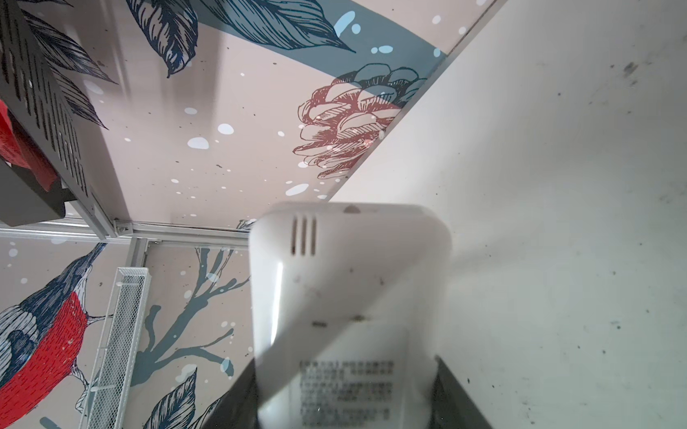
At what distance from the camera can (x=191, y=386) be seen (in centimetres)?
63.1

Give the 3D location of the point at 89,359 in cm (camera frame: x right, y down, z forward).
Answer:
(-52.6, 28.0, 57.5)

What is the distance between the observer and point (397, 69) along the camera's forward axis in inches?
13.35

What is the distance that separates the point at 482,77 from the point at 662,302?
0.196 m

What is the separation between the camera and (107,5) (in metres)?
0.267

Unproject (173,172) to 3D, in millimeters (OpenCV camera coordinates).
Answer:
(-314, -73, 511)

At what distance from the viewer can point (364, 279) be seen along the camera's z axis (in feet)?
0.225

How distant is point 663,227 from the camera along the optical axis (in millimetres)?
139

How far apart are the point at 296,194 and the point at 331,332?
547mm

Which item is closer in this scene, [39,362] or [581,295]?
[581,295]

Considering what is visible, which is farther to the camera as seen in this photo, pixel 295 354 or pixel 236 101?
pixel 236 101

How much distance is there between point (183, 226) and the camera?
708 mm

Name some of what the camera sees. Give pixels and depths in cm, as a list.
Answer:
- remote control (350, 285): 6.9 cm

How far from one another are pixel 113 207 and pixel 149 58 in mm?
435

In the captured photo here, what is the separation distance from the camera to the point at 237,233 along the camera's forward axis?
2.500 feet

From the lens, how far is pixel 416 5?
275 millimetres

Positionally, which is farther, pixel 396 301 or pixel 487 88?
pixel 487 88

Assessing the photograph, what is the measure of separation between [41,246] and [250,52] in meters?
0.660
